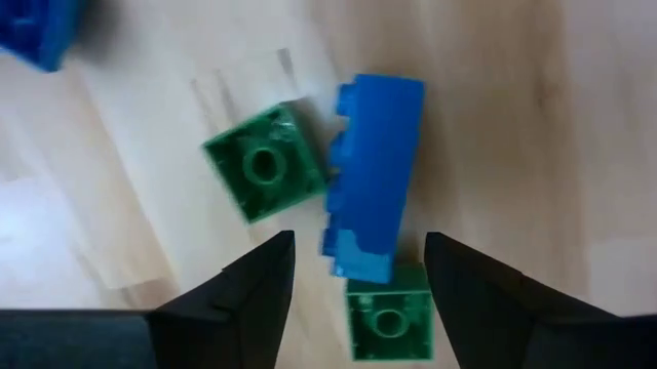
tool tip to the green block seen at (388, 323) (centimetres):
4.3
gripper translation to the long blue block seen at (375, 195) (centimetres; use signs: + is right and down and forward):
0.4, -1.7, 0.1
